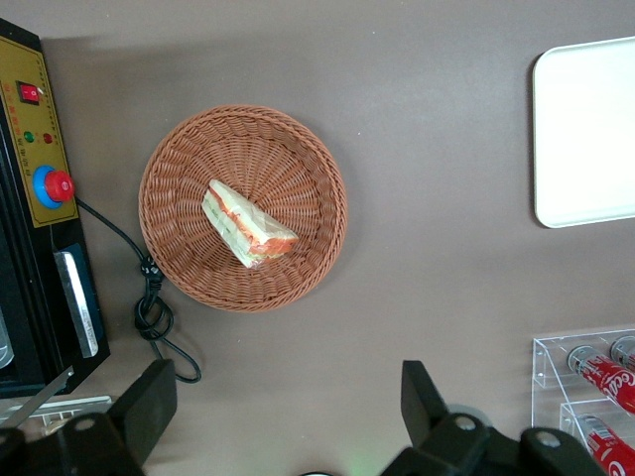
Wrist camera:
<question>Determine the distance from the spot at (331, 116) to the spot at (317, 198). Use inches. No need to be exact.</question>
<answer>Looks like 5 inches.</answer>
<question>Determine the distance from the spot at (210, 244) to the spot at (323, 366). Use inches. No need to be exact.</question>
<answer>Looks like 11 inches.</answer>
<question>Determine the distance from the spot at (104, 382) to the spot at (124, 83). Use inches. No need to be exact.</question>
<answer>Looks like 19 inches.</answer>
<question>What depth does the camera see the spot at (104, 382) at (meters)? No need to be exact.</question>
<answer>0.65 meters from the camera.</answer>
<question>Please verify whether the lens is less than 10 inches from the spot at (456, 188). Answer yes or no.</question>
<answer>No.</answer>
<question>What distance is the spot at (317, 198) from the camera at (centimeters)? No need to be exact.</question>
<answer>Its depth is about 58 centimeters.</answer>
